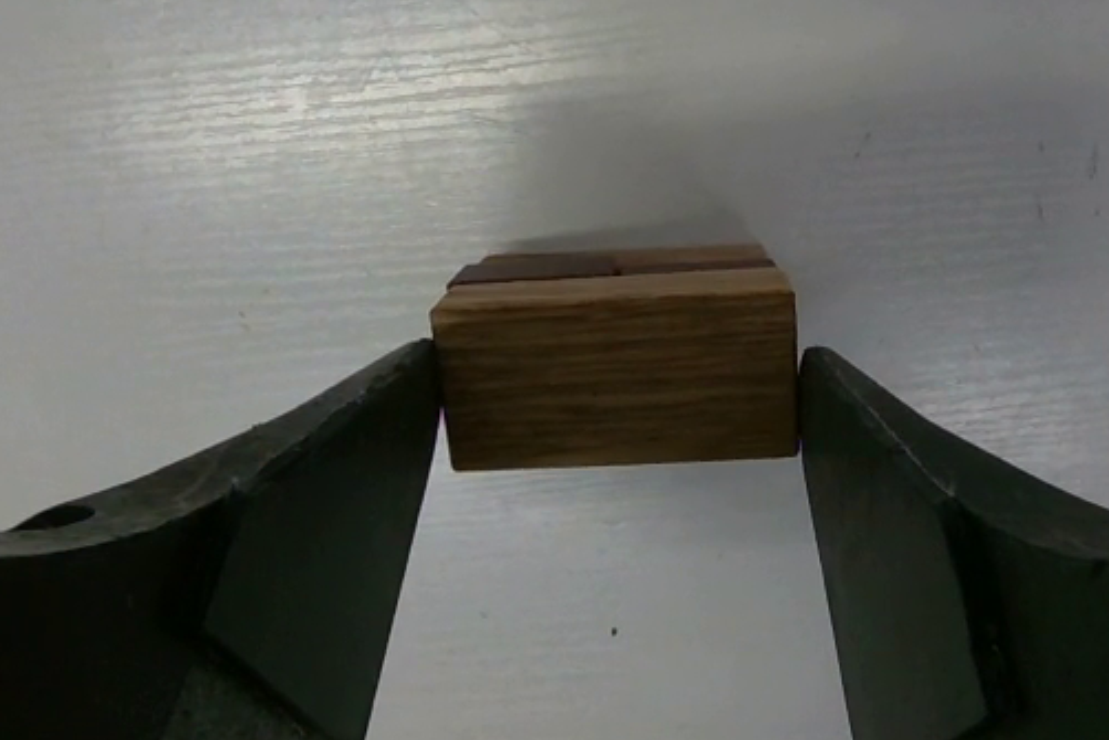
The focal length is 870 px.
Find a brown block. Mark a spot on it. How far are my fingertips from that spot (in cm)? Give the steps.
Where the fingertips would meet: pixel (615, 368), depth ≈ 14.9 cm
Brown block: pixel (646, 363), depth ≈ 14.3 cm
Ahead = object depth − fingertip depth = 14.3 − 14.9 = -0.6 cm
Right of the fingertips ≈ 0.5 cm
Down from the fingertips ≈ -0.2 cm
Straight-line distance = √(ahead² + right² + down²) = √((-0.6)² + 0.5² + (-0.2)²) = 0.8 cm
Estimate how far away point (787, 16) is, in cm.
17.0
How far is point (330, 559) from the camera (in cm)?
10.2
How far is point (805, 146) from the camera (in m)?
0.176
